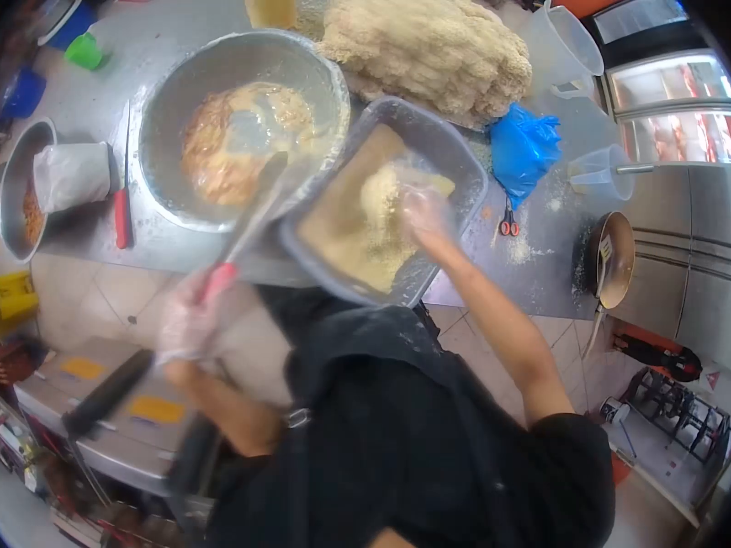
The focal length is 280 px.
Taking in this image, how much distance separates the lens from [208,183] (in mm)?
457

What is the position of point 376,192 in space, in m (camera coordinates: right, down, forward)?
(0.018, -0.126, 0.422)

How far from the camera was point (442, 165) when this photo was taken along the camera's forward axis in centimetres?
52.7

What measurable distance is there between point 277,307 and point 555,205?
0.769m

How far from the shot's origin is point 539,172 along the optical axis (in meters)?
0.518

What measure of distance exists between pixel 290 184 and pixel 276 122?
0.762ft

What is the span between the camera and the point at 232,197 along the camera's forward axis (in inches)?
18.61

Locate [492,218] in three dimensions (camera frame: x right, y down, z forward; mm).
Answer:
(297, -131, 601)

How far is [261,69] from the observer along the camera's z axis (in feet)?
1.388

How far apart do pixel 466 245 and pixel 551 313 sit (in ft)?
1.154

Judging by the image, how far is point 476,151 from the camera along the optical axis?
1.880ft

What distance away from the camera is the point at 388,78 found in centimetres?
39.3

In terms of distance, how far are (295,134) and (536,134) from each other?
1.561ft

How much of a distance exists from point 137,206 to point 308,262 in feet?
1.243

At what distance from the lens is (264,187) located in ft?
1.231

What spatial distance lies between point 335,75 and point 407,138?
0.195m

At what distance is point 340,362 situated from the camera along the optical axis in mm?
279

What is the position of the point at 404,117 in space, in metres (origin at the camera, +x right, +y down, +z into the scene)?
(0.072, -0.282, 0.448)
